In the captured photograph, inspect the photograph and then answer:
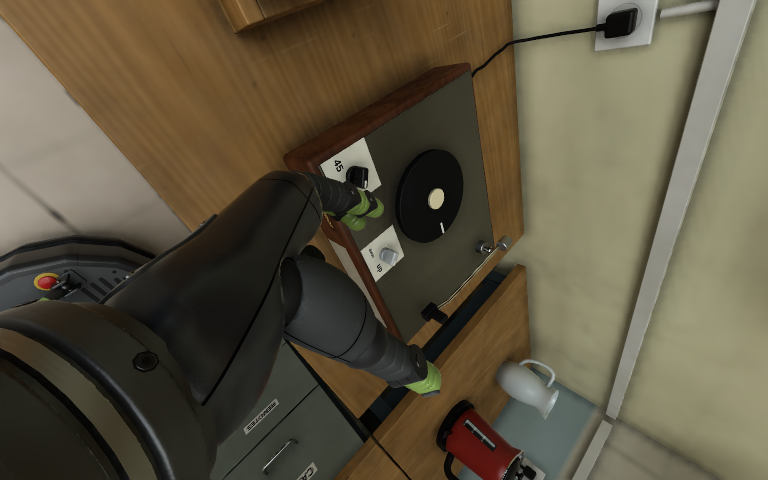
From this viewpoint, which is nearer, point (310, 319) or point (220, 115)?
point (310, 319)

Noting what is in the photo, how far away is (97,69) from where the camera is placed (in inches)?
11.06

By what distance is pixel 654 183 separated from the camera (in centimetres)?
63.5

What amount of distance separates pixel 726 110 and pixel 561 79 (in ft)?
0.877

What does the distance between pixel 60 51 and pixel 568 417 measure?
172.6 centimetres

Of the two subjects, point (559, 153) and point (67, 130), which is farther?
point (67, 130)

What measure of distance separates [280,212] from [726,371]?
1.177 m

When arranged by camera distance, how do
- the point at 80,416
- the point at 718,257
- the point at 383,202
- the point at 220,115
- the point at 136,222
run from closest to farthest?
the point at 80,416
the point at 220,115
the point at 383,202
the point at 718,257
the point at 136,222

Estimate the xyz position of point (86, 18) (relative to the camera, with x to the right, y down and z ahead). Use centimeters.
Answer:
(-26.2, -19.5, 26.8)

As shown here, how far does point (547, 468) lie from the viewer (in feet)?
3.863

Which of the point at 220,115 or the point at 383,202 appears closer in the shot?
the point at 220,115

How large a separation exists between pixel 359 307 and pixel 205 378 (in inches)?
2.13

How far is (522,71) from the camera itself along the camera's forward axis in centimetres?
68.8

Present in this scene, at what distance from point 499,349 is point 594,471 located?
0.572 meters

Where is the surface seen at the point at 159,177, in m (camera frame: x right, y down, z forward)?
(-0.247, -0.069, 0.334)

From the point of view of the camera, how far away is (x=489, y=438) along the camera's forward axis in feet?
3.069

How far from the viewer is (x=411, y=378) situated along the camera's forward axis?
14.1cm

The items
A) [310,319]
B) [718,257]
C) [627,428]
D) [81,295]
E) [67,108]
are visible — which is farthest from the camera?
[627,428]

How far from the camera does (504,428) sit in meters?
1.321

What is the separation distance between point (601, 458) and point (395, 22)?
1.571 metres

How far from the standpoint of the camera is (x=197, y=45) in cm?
32.2

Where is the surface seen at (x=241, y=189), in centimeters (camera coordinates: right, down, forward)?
(-18.4, -6.5, 39.2)

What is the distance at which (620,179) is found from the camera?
67.8cm
